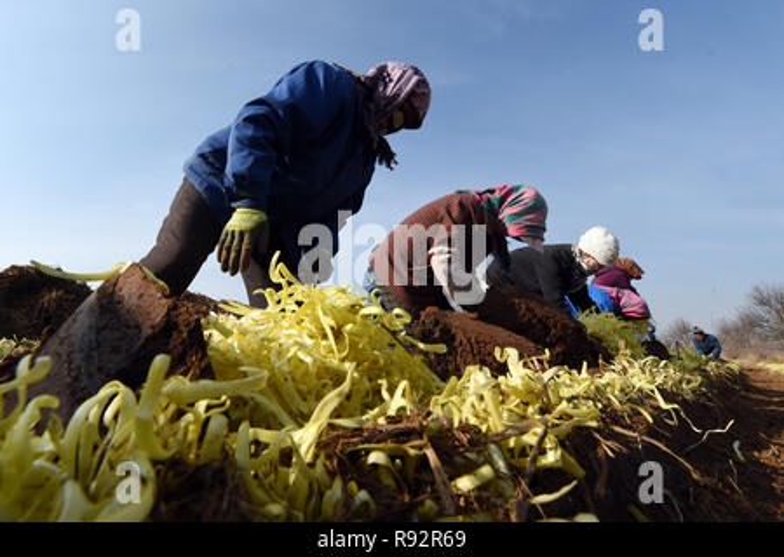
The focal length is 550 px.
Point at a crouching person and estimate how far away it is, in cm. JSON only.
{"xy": [453, 248], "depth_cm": 225.8}
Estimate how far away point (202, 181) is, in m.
1.863
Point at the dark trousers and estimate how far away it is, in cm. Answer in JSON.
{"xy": [197, 246], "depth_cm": 187.1}
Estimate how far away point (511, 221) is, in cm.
234.0
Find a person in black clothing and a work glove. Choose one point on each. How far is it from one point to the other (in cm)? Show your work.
Person in black clothing: at (558, 268), depth ≈ 344.6 cm
Work glove: at (243, 239), depth ≈ 165.3 cm
Difference across the image ≈ 150.2 cm
Depth difference = 344.6 - 165.3 = 179.3 cm
Total distance = √(difference across the image² + depth difference²) = √(150.2² + 179.3²) = 233.9 cm
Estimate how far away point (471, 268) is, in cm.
232.6
